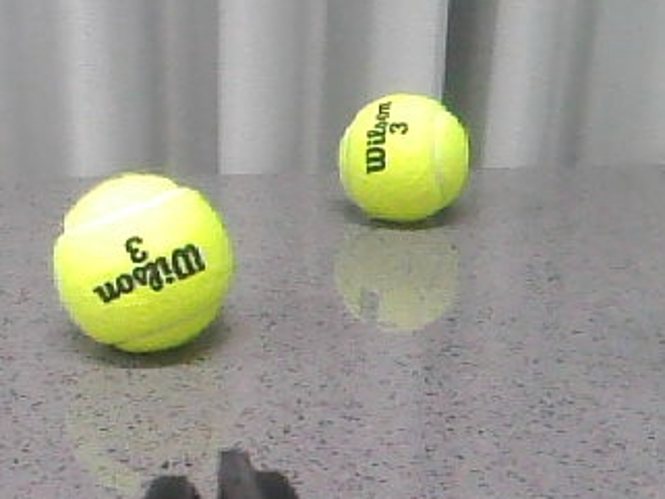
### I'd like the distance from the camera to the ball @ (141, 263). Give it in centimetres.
36.5

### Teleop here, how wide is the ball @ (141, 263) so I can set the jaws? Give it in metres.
0.067

